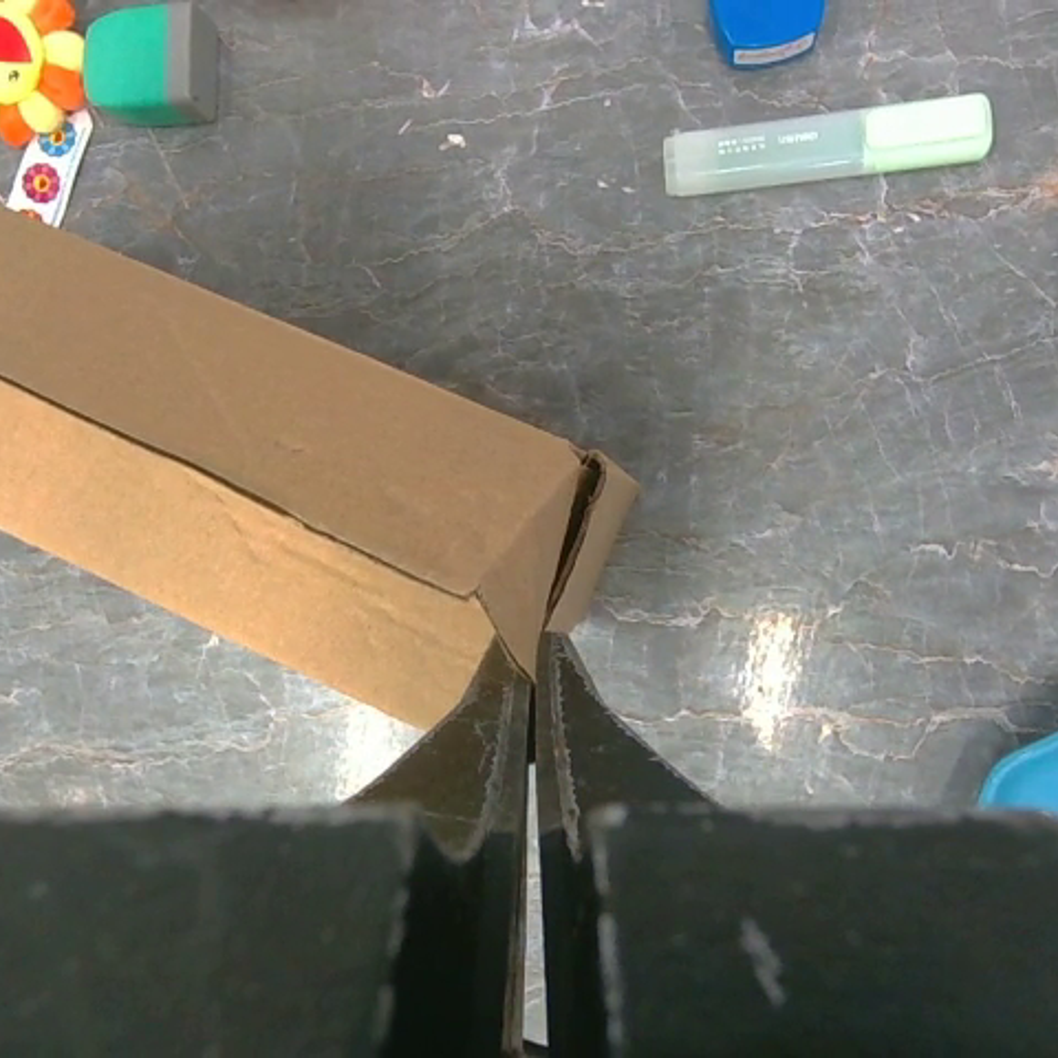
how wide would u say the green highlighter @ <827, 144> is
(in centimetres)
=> Something like 2.3 cm.
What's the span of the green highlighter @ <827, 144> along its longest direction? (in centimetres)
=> It comes to about 11.6 cm.
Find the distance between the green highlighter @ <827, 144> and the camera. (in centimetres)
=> Somewhere near 31.4 cm.
